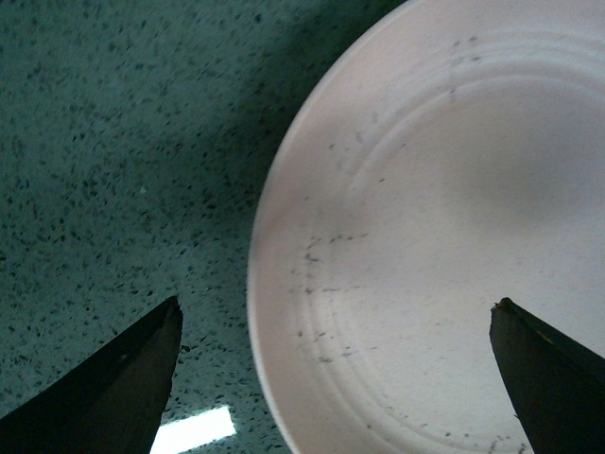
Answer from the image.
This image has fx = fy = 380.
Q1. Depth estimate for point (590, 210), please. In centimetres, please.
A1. 15.6 cm.

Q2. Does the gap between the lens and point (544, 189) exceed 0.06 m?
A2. Yes.

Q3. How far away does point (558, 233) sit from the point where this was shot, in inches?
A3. 6.1 in.

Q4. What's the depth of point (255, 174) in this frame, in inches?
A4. 5.8 in.

